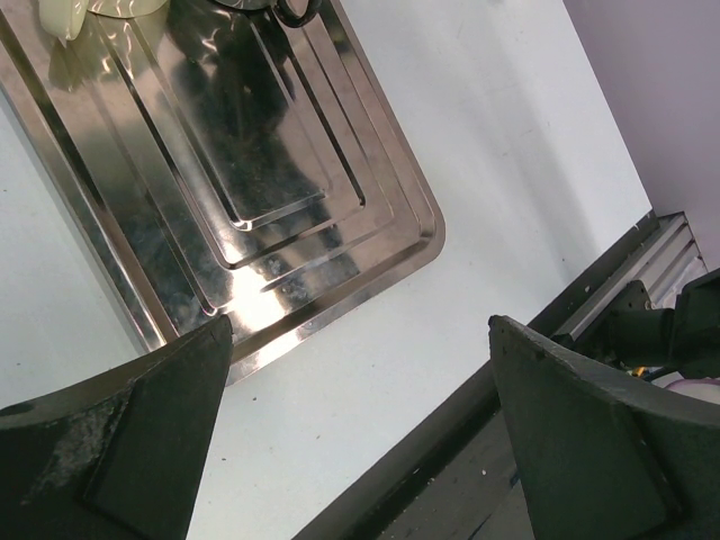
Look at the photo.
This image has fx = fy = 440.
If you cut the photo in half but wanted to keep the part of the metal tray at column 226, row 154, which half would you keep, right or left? left
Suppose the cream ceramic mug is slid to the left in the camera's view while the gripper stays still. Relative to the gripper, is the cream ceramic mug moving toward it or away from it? away from it
